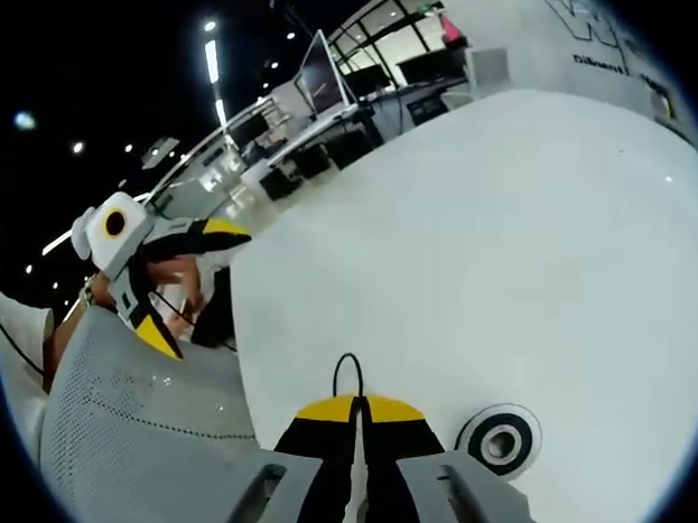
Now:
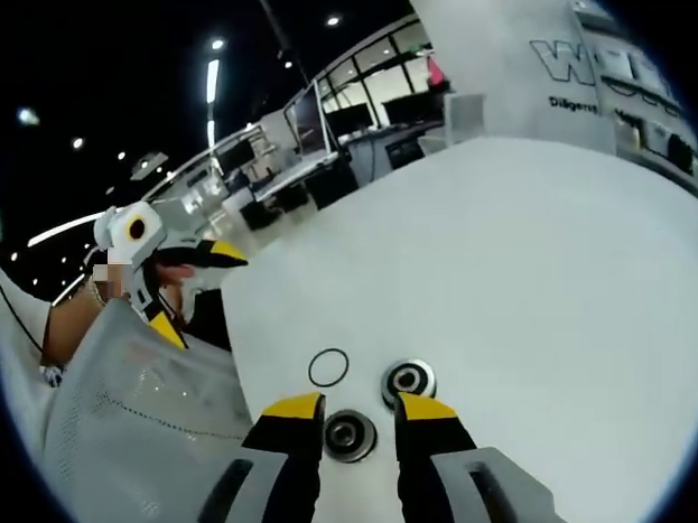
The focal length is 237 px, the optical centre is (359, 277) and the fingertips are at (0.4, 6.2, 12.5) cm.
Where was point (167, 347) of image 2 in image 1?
[156, 358]
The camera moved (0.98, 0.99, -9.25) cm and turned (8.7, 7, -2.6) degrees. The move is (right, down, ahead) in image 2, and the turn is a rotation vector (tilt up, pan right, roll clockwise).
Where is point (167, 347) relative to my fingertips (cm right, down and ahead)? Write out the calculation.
Match in image 1: (156, 358)
Lens distortion: too large to triangulate
Depth ≈ 21.2 cm
Right of the camera ≈ -23.8 cm
Down from the camera ≈ 8.7 cm
From the fingertips = (right, down, depth) - fingertips = (-23.8, 8.7, 21.2) - (0.4, 6.2, 12.5) = (-24.2, 2.5, 8.7) cm
Would the fingertips close on that exact spot? no
